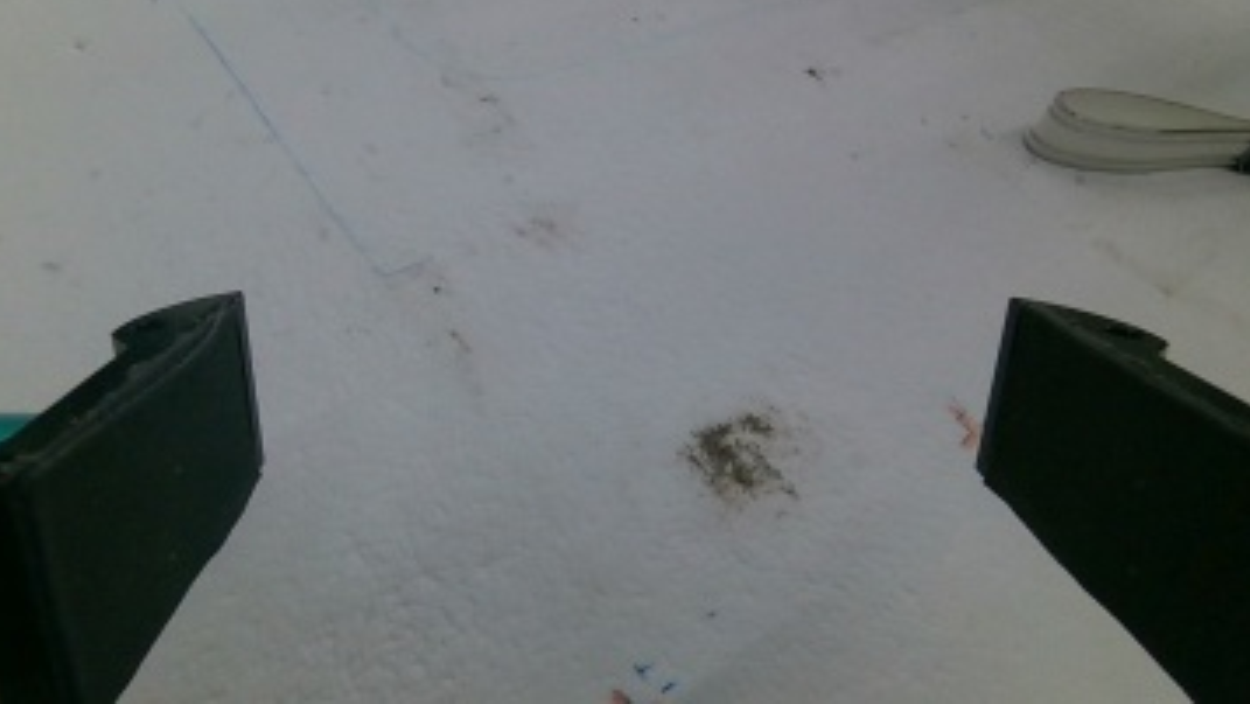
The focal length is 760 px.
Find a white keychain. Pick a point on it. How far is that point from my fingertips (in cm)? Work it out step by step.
Where the fingertips would meet: pixel (607, 334), depth ≈ 11.4 cm
White keychain: pixel (1108, 131), depth ≈ 23.4 cm
Ahead = object depth − fingertip depth = 23.4 − 11.4 = 12.0 cm
Right of the fingertips ≈ 16.6 cm
Down from the fingertips ≈ -5.5 cm
Total distance = √(ahead² + right² + down²) = √(12.0² + 16.6² + (-5.5)²) = 21.2 cm
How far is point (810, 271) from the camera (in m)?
0.20
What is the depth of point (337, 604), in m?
0.13
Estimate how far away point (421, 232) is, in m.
0.19
